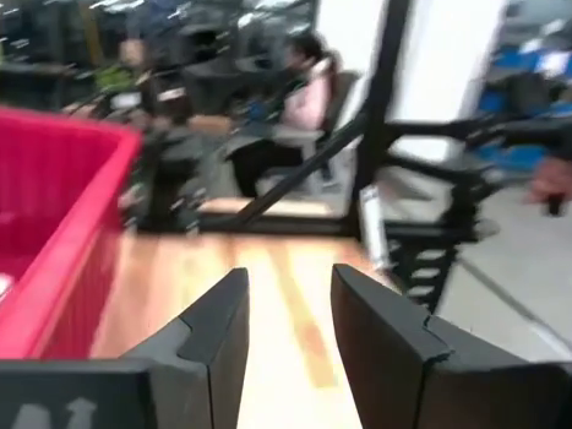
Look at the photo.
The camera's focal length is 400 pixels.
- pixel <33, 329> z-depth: 15 cm
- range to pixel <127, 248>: 63 cm
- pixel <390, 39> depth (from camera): 67 cm
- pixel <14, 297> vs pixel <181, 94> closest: pixel <14, 297>
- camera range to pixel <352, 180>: 76 cm
